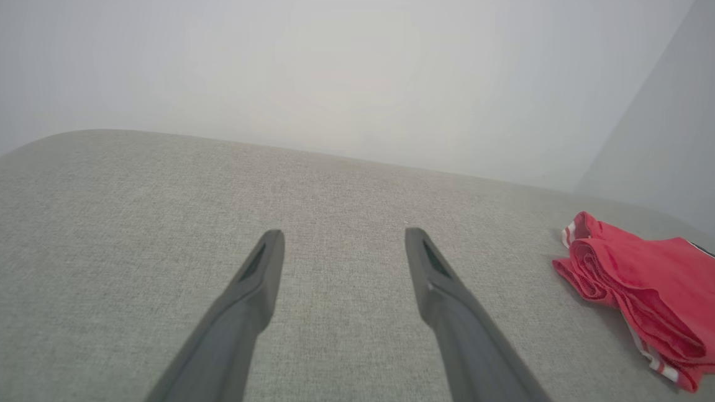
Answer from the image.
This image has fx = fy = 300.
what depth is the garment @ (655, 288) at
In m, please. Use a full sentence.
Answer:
From the viewpoint of this photo, the garment @ (655, 288) is 0.233 m away.
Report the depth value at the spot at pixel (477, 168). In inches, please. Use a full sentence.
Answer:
The range from the camera to the spot at pixel (477, 168) is 26.9 in.
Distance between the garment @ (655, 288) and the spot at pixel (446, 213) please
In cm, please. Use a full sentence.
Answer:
The Euclidean distance from the garment @ (655, 288) to the spot at pixel (446, 213) measures 18.3 cm.
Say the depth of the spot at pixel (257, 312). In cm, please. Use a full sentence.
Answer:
In camera coordinates, the spot at pixel (257, 312) has a depth of 7.9 cm.
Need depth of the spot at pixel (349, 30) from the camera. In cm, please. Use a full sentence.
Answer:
Relative to the camera, the spot at pixel (349, 30) sits at a depth of 51.6 cm.
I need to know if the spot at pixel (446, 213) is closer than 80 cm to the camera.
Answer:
yes
